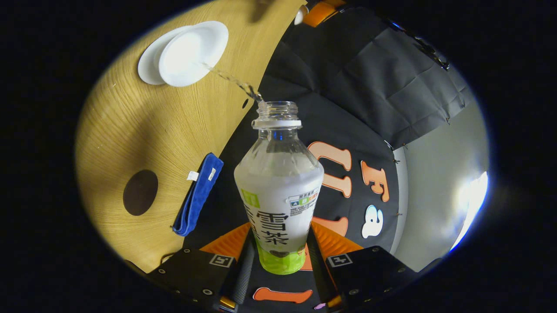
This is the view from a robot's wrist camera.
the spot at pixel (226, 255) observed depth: 6.8 cm
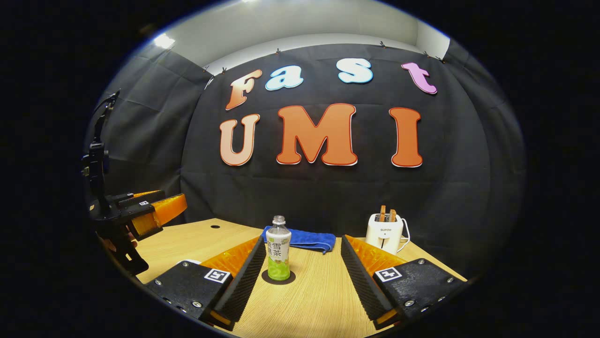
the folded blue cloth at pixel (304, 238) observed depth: 59.9 cm
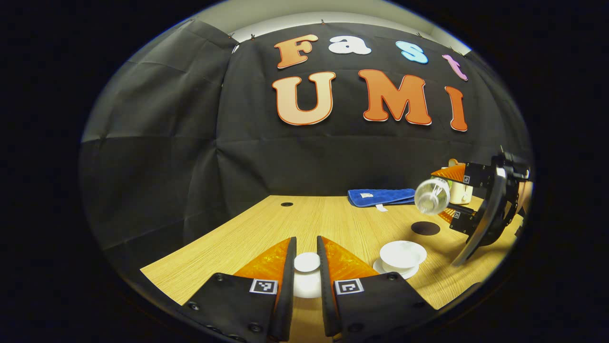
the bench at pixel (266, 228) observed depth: 43.1 cm
